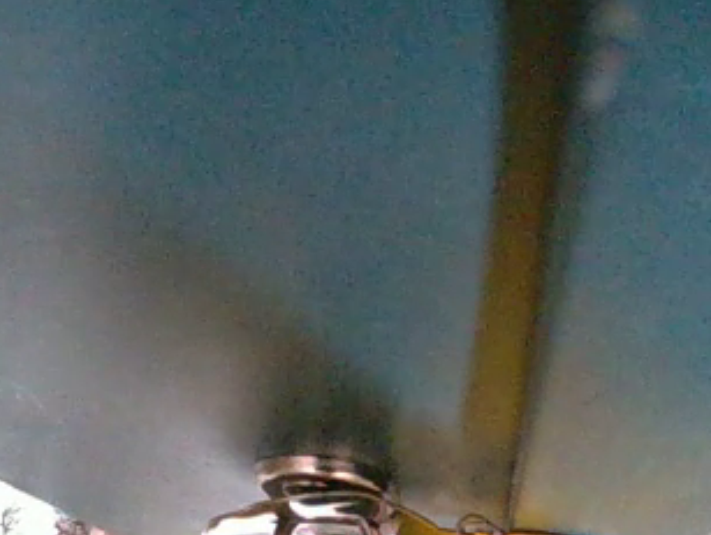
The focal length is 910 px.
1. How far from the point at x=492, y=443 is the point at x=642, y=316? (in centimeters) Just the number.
2.3
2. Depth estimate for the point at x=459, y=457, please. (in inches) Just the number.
3.0
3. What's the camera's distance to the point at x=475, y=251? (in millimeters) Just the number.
51
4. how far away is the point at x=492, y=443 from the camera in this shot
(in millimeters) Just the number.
74
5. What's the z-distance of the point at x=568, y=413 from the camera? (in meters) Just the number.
0.068
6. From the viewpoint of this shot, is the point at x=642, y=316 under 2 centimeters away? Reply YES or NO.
NO.
